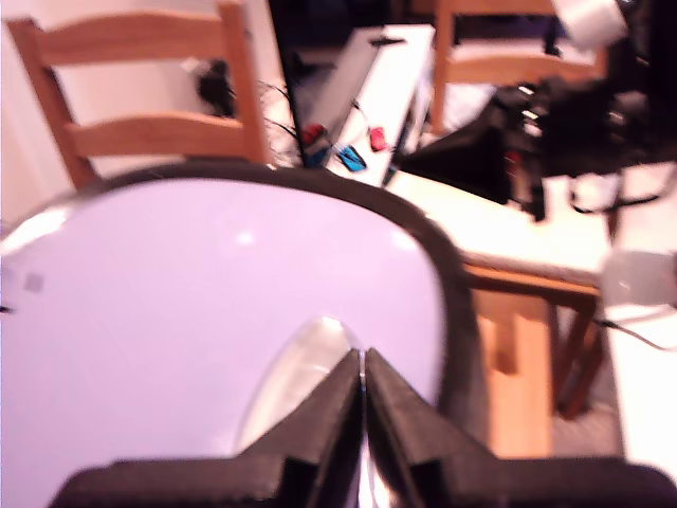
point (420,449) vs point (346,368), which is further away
point (346,368)

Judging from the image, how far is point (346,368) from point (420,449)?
about 38 mm

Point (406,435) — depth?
about 86 mm

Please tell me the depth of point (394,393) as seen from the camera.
about 103 mm

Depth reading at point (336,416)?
about 94 mm

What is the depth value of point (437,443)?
about 82 mm

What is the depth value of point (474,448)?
about 82 mm

